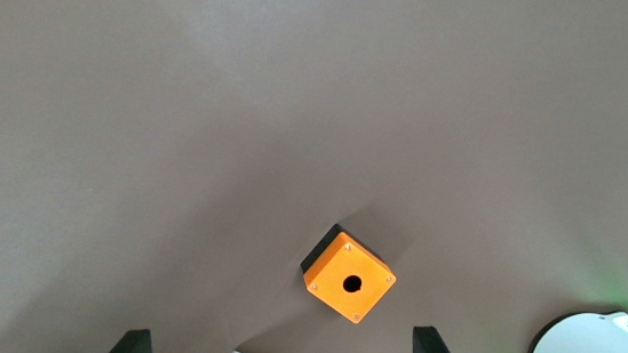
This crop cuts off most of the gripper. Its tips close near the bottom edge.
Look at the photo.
forward distance from the fingertips along the approach axis to the orange box at (x=349, y=278) (inches) = 13.0
lateral gap from the fingertips to the orange box at (x=349, y=278) (inches; count right as positive) = 2.2
